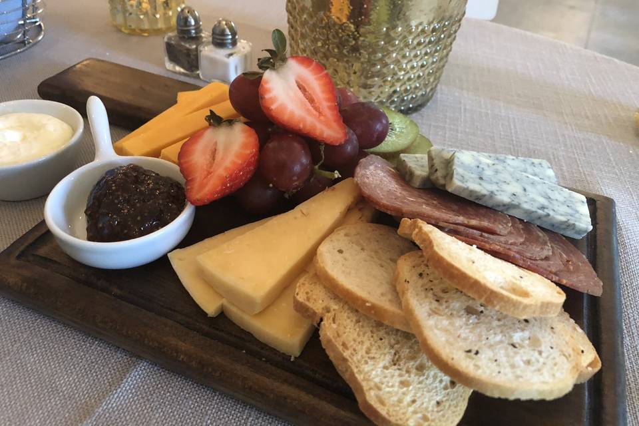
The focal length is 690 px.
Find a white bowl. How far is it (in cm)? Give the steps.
Position in the image: (78, 196)
Edge pixels: (87, 102), (134, 265)
Size in pixels = √((134 - 87)² + (265 - 102)²) = 170 px
True size ≈ 7.0 cm
Depth = focal length · true size / size in pixels = 690 · 7.0 / 170 = 28.4 cm
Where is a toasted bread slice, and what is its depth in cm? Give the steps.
Position in the image: (489, 339)
Edge pixels: (395, 283), (577, 381)
Size in pixels = √((577 - 395)² + (381 - 283)²) = 207 px
True size ≈ 7.2 cm
Depth = focal length · true size / size in pixels = 690 · 7.2 / 207 = 24.0 cm
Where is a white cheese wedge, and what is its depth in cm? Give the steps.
Position in the image: (275, 249)
Edge pixels: (218, 291), (358, 188)
Size in pixels = √((358 - 218)² + (291 - 188)²) = 174 px
True size ≈ 6.8 cm
Depth = focal length · true size / size in pixels = 690 · 6.8 / 174 = 27.0 cm
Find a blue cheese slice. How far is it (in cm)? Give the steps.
Position in the image: (518, 194)
Edge pixels: (448, 167), (591, 224)
Size in pixels = √((591 - 448)² + (224 - 167)²) = 154 px
True size ≈ 6.3 cm
Depth = focal length · true size / size in pixels = 690 · 6.3 / 154 = 28.2 cm
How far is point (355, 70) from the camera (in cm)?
38.0
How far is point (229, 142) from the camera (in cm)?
28.6
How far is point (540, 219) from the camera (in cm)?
28.6
